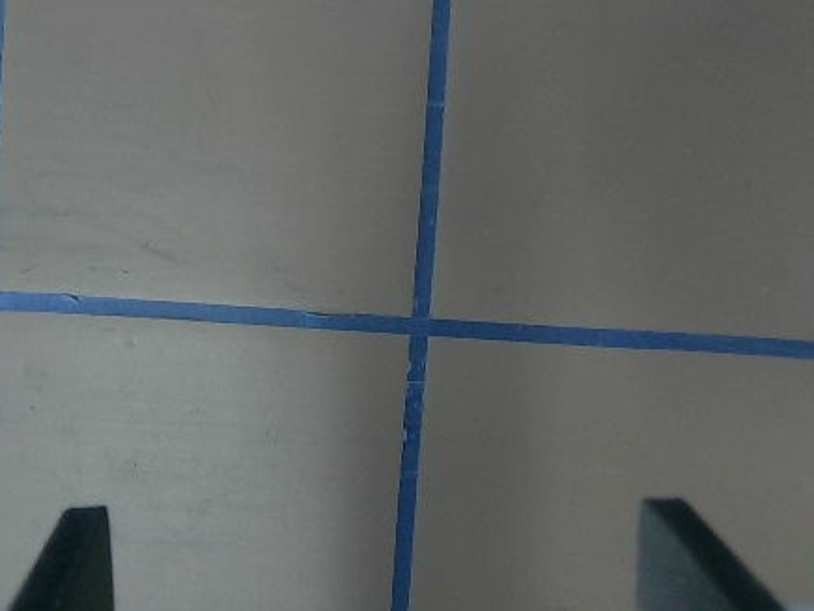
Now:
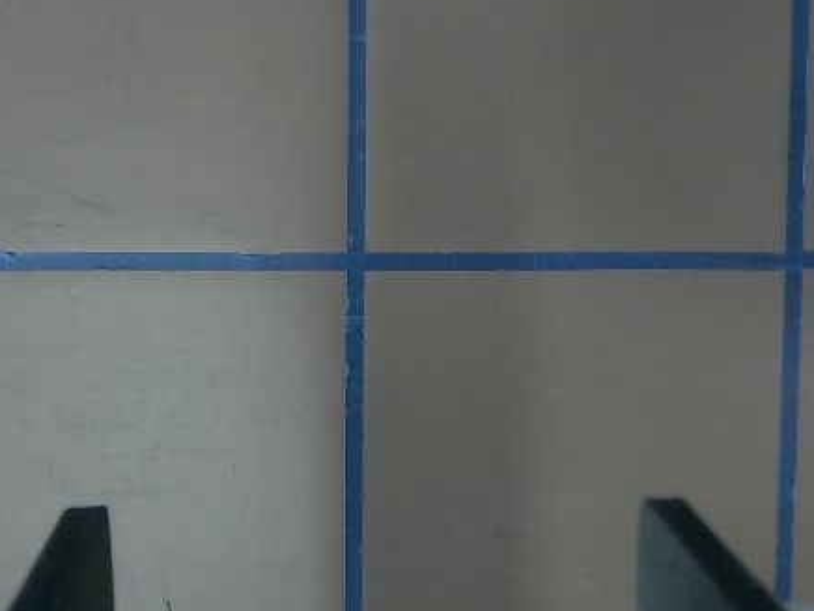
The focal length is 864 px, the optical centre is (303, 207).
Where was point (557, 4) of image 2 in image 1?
[637, 82]
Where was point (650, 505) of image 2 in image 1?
on the gripper
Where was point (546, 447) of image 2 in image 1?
[598, 523]
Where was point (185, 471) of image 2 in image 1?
[235, 526]
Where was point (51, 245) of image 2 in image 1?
[115, 291]
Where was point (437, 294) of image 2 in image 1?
[499, 364]
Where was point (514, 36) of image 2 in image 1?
[592, 111]
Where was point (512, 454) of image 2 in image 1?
[564, 529]
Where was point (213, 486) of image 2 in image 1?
[262, 542]
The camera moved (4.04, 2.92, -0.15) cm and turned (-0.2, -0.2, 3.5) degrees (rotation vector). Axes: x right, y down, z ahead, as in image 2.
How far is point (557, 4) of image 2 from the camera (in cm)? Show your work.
Same point in image 1: (637, 82)
Lens distortion: small
Without the rotation = (637, 82) rotated by (0.2, 0.2, -3.5) degrees = (632, 58)
Shift in x = 632 - 557 = 75 px
Pixels from centre = 632 - 303 = 329 px
Depth = (focal length * move right - pixels from centre * move ahead) / shift = (864 * 4.04 - 329 * (-0.15)) / 75 = (3490.56 - (-49.35)) / 75 = 3539.91 / 75 = 47.2 cm
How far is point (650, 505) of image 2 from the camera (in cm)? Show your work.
Same point in image 1: it moves with the camera, so can't triangulate
Estimated depth ~ 14.1 cm
